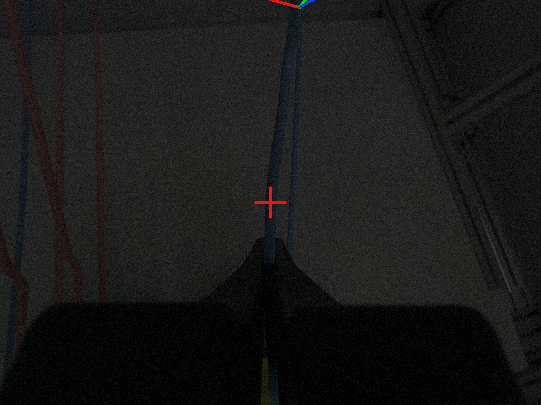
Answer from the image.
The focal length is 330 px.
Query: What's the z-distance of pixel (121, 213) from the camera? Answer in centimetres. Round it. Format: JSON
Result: {"answer_cm": 49}
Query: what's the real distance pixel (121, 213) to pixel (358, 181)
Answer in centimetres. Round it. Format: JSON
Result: {"answer_cm": 39}
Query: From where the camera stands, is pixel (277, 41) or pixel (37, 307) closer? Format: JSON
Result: {"answer": "pixel (37, 307)"}
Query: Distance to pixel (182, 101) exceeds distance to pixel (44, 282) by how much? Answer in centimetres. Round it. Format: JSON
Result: {"answer_cm": 10}
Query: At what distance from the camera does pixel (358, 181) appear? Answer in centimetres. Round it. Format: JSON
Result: {"answer_cm": 58}
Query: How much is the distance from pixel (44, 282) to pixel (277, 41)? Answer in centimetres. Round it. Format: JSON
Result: {"answer_cm": 54}
